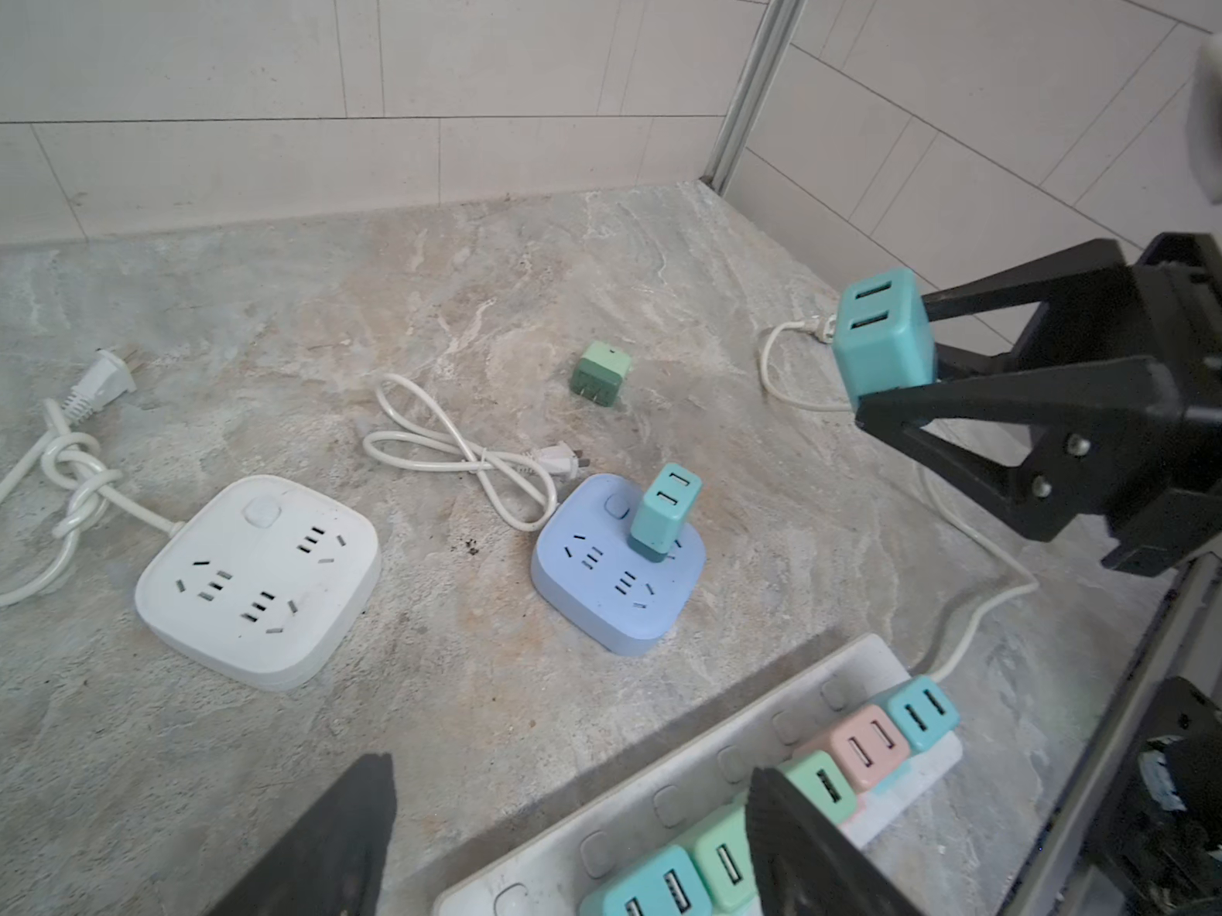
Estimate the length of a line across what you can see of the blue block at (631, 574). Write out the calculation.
Physical size ≈ 9.8 cm
Edge pixels: (554, 516), (681, 611)
Size in the image = √((681 - 554)² + (611 - 516)²) = 159 px
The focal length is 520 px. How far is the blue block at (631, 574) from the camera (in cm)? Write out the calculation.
Depth = focal length · physical size / size in the image = 520 · 9.8 / 159 = 32.1 cm
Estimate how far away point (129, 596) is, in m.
0.284
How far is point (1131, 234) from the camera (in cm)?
50.8
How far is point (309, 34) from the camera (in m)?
0.449
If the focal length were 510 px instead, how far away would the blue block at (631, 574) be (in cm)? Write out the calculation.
Depth = focal length · physical size / size in the image = 510 · 9.8 / 159 = 31.4 cm
